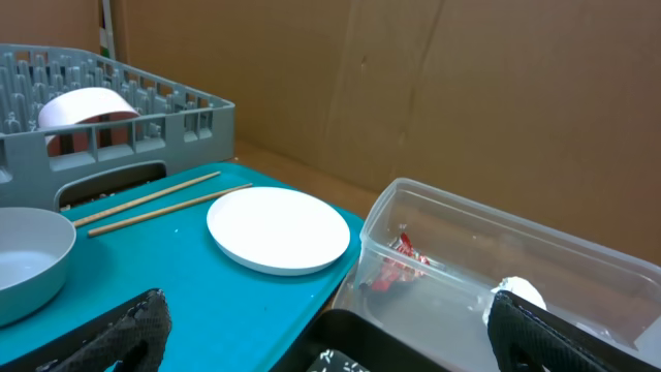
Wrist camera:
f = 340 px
**Question:** Lateral offset, tool tip to the white plate at column 279, row 230 in meters? Reply in plain English.
**Answer:** That's 0.066 m to the left.

**Question:** Under 0.6 m from my fingertips to the smaller dish at column 37, row 231? Reply YES or NO.
**Answer:** YES

**Question:** how far till the fingertips are even with the white plate at column 279, row 230
I need it in meters. Reply in plain English.
**Answer:** 0.311 m in the pointing direction.

